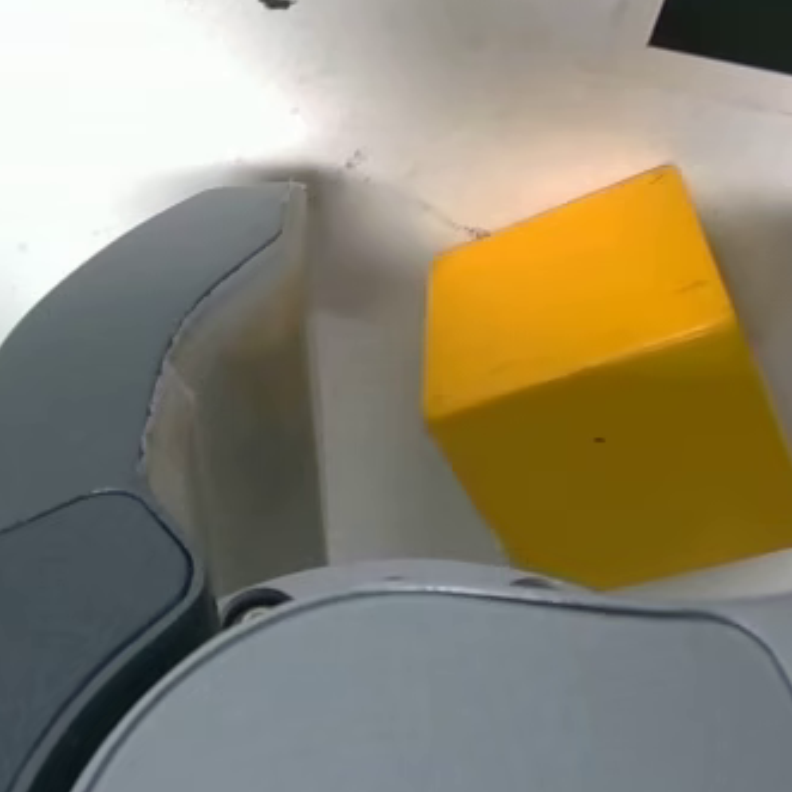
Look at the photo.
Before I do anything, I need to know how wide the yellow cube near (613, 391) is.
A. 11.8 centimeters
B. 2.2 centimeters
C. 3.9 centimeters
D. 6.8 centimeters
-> C. 3.9 centimeters
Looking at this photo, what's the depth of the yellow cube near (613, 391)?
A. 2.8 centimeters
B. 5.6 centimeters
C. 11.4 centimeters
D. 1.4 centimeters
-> C. 11.4 centimeters
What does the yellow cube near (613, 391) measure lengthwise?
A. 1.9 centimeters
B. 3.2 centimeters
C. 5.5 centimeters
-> C. 5.5 centimeters
